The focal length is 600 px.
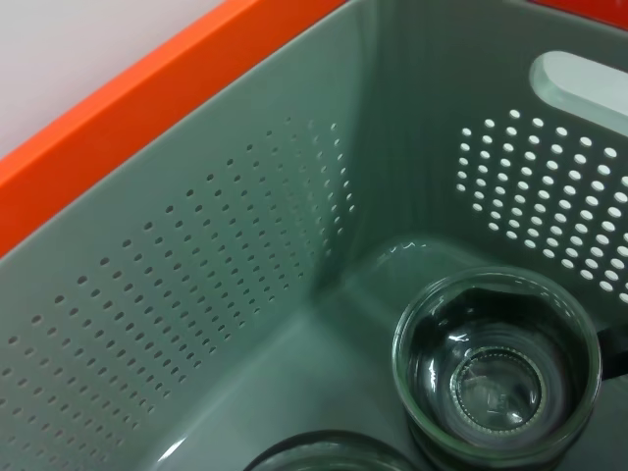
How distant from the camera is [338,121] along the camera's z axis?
26.2 cm

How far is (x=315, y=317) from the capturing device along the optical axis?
34.4 cm

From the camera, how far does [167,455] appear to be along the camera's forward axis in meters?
0.319

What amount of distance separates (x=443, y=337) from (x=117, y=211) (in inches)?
5.73

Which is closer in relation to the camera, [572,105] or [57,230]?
[57,230]

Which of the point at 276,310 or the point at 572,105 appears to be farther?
the point at 276,310

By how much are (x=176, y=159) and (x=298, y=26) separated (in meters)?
0.066

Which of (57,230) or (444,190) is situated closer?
(57,230)

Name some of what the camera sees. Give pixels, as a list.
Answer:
- glass cup (496, 368)

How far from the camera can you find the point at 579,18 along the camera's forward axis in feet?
0.658

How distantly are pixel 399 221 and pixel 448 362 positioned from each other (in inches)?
3.80

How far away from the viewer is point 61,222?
19.4 centimetres

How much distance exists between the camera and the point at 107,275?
22.1 cm

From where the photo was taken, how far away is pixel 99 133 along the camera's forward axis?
186 millimetres

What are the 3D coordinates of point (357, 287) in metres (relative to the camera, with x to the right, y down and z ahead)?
(0.030, 0.028, 0.350)

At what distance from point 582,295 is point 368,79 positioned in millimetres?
159

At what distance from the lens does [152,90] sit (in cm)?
19.1

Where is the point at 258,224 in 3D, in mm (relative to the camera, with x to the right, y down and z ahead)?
(-22, -7, 268)
